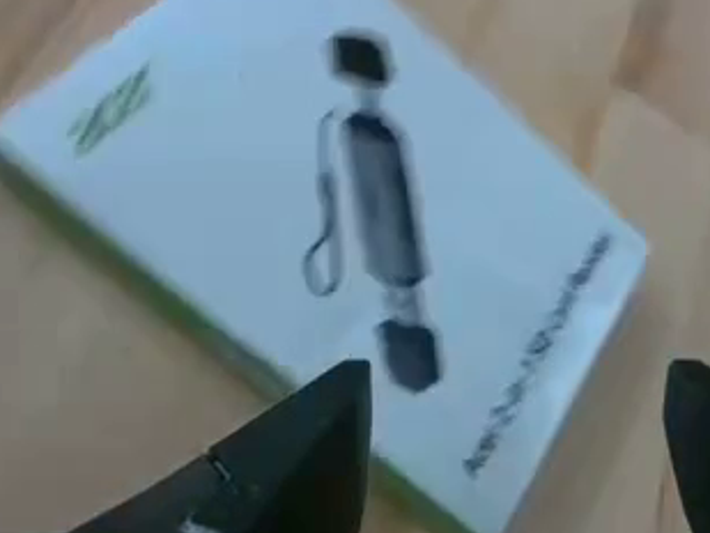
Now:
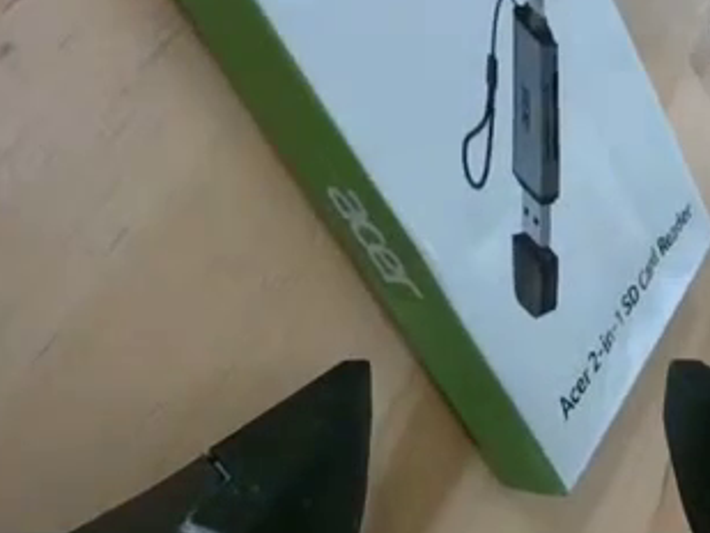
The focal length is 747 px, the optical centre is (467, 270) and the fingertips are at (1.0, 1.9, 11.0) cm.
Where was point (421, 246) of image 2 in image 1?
[272, 361]
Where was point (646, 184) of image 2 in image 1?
[542, 230]
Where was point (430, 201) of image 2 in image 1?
[275, 319]
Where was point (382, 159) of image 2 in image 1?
[218, 299]
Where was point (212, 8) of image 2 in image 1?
[61, 219]
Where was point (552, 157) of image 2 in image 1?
[412, 241]
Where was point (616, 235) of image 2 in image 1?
[510, 288]
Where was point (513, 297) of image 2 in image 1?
[387, 381]
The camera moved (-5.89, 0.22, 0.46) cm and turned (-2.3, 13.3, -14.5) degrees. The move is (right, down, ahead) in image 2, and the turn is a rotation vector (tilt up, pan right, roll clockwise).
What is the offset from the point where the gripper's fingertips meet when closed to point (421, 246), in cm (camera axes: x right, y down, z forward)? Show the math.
Match in image 1: (272, 361)
Lens distortion: small
Without the rotation = (272, 361) rotated by (2.3, -13.3, 14.5) degrees = (59, 258)
Shift in x = 59 − 421 = -362 px
Pixels from centre = 59 − 467 = -408 px
Depth = (focal length × move right − pixels from centre × move ahead) / shift = (747 × (-5.89) − (-408) × 0.46) / (-362) = (-4399.83 − (-187.68)) / (-362) = -4212.15 / (-362) = 11.6 cm
Right of the camera = (x − centre x) × depth / focal length = (421 − 467) × 11.6 / 747 = -0.7 cm
Down from the camera = (y − centre y) × depth / focal length = (246 − 270) × 11.6 / 747 = -0.4 cm
Offset = (right, down, depth) − fingertips = (-0.7, -0.4, 11.6) − (1.0, 1.9, 11.0) = (-1.7, -2.3, 0.6) cm
Is that point where the fingertips would close? no
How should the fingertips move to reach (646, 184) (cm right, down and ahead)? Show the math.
Match in image 1: (542, 230)
Lens distortion: small
Without the rotation = (542, 230) rotated by (2.3, -13.3, 14.5) degrees = (381, 198)
Shift in x = 381 − 646 = -265 px
Pixels from centre = 381 − 467 = -86 px
Depth = (focal length × move right − pixels from centre × move ahead) / shift = (747 × (-5.89) − (-86) × 0.46) / (-265) = (-4399.83 − (-39.56)) / (-265) = -4360.27 / (-265) = 16.5 cm
Right of the camera = (x − centre x) × depth / focal length = (646 − 467) × 16.5 / 747 = 4.0 cm
Down from the camera = (y − centre y) × depth / focal length = (184 − 270) × 16.5 / 747 = -1.9 cm
Offset = (right, down, depth) − fingertips = (4.0, -1.9, 16.5) − (1.0, 1.9, 11.0) = (3.0, -3.8, 5.5) cm
Is that point where the fingertips would close? no
